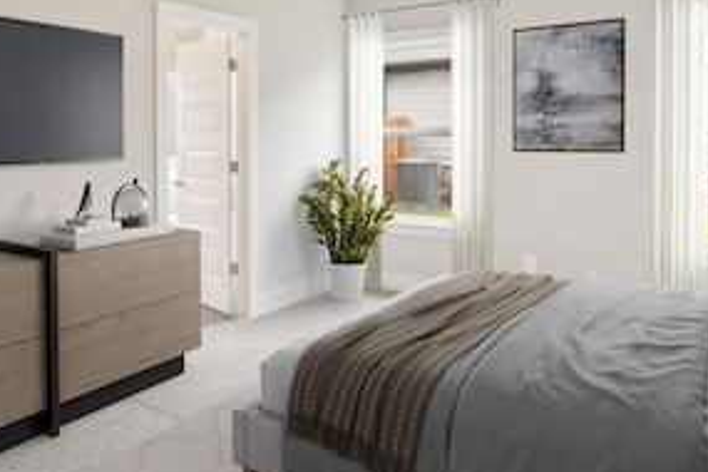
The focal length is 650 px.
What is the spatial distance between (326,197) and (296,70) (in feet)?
3.51

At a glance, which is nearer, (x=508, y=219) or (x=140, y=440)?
(x=140, y=440)

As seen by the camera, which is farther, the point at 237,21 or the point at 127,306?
the point at 237,21

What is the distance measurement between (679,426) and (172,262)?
8.07 ft

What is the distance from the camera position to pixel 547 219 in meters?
5.02

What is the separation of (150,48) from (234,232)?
1.60 m

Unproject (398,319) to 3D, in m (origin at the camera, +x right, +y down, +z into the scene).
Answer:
(0.16, 0.31, 2.71)

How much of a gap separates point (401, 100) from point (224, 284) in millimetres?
2229

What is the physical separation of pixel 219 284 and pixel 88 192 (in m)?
1.88

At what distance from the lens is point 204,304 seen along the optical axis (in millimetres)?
5139

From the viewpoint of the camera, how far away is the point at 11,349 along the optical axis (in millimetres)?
2733

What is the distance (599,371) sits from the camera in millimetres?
2166

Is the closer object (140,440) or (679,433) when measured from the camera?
(679,433)

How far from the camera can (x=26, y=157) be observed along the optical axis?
3095 mm

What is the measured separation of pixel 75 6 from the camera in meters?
3.26

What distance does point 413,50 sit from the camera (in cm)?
556

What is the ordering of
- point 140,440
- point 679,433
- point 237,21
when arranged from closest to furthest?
point 679,433 < point 140,440 < point 237,21

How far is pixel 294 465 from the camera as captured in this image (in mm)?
2362

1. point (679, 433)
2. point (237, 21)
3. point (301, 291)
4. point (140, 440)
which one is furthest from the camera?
point (301, 291)

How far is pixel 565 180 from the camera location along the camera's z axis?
16.1ft

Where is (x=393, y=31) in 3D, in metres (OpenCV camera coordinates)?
(0.32, -1.78, 5.51)

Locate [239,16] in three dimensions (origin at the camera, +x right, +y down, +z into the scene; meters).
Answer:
(-0.82, -1.57, 4.42)

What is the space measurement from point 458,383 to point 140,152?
8.15ft
